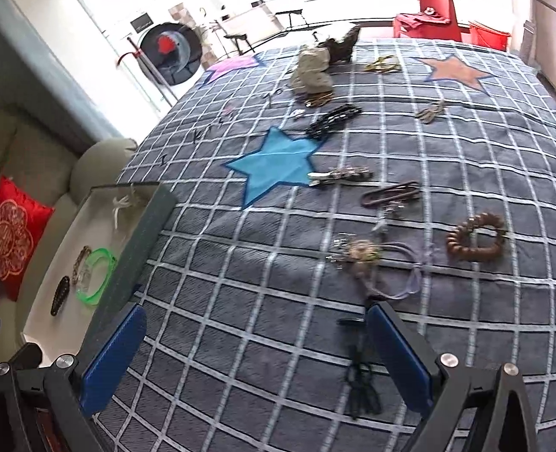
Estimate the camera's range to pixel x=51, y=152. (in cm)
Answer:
81 centimetres.
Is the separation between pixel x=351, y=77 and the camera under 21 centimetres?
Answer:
No.
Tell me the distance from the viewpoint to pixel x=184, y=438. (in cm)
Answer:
15 centimetres.
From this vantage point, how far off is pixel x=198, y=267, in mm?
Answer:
243 millimetres.
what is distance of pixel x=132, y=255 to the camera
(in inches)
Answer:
10 inches.
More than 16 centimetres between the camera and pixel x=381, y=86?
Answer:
Yes.
